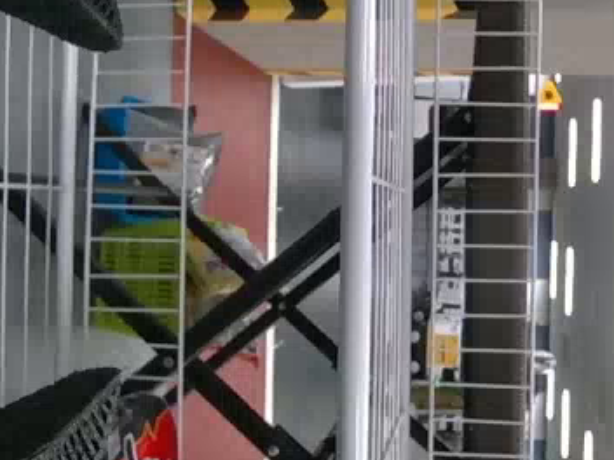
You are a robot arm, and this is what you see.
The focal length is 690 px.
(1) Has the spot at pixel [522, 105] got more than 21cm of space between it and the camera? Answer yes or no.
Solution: Yes.
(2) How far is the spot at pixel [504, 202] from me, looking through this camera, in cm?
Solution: 45.7
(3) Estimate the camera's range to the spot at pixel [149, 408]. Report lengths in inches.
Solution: 17.1
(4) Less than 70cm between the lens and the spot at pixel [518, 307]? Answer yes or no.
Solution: Yes.
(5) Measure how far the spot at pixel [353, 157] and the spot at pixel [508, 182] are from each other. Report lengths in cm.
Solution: 24.5
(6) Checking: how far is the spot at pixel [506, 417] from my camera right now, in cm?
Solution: 45.7
